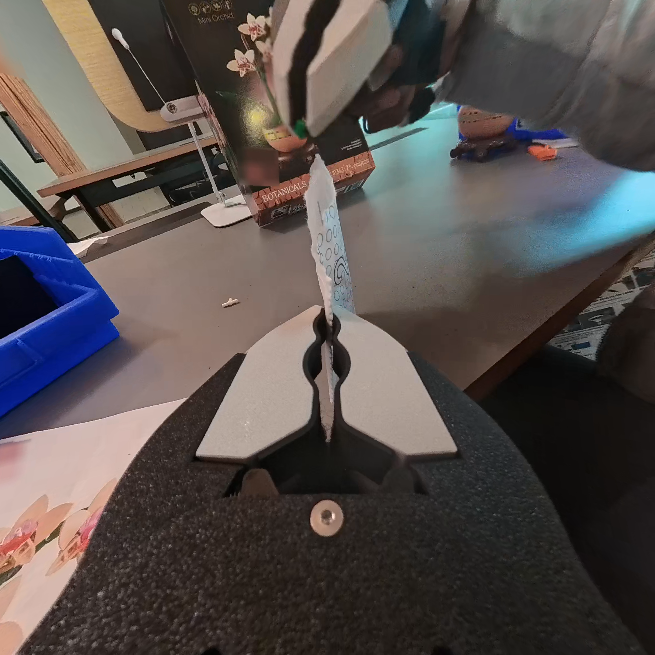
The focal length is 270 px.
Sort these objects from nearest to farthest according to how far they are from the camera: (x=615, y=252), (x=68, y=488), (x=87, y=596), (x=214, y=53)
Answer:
(x=87, y=596), (x=68, y=488), (x=615, y=252), (x=214, y=53)

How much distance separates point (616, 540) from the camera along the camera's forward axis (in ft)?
0.478

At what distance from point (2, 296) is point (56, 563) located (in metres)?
0.295

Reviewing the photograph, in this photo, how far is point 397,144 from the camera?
660mm

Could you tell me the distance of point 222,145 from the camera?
0.377 m

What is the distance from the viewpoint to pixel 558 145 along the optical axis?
15.91 inches

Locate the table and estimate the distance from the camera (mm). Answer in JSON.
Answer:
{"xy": [442, 248], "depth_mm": 264}

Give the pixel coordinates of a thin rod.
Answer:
[199,142]

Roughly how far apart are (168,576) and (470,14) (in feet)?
0.975

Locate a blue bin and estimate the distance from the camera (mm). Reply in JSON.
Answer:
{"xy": [53, 319], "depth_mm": 210}

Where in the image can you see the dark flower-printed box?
(284, 148)

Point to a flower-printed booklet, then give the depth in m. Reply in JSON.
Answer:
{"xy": [71, 478], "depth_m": 0.159}

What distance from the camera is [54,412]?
206 millimetres

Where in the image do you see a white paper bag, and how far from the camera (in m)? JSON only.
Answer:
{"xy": [330, 244], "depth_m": 0.120}

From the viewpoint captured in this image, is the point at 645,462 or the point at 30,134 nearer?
the point at 645,462

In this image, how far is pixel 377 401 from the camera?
77 millimetres

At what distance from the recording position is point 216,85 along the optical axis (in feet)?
1.107

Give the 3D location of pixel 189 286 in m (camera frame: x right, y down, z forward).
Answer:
(-0.161, -0.048, 0.321)

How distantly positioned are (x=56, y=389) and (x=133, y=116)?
0.378 metres

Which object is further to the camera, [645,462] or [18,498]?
[645,462]

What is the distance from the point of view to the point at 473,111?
1.340 ft

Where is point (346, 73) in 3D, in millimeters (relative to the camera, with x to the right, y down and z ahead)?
(8, -111, 120)

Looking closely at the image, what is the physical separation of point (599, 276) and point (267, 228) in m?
0.374
